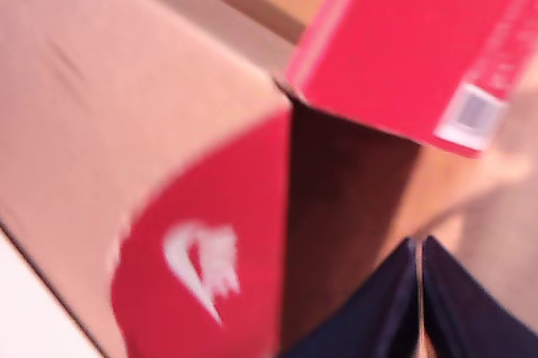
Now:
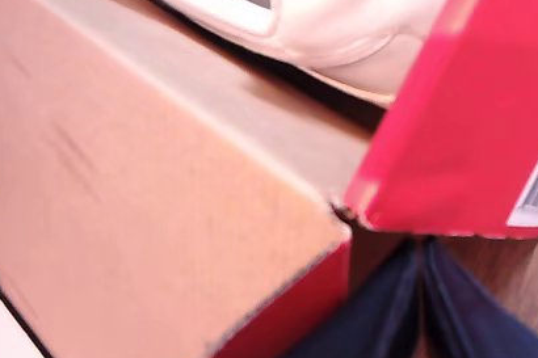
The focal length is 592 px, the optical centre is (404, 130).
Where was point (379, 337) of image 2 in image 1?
on the gripper
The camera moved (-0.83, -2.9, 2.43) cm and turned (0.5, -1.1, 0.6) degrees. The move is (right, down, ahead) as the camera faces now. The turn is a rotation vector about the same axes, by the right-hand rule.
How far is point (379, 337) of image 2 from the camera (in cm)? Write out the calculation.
Match in image 1: it moves with the camera, so can't triangulate
Estimated depth ≈ 8.8 cm
